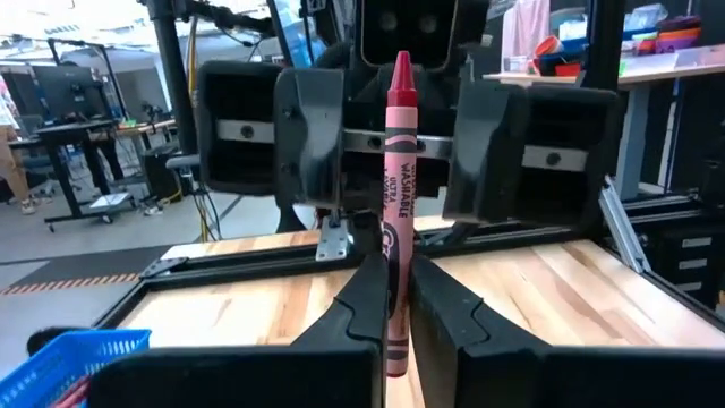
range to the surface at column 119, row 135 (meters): 4.026
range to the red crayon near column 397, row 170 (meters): 0.099
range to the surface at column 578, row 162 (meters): 0.161
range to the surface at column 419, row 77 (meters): 0.176
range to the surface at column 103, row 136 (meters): 3.819
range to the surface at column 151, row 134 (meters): 4.457
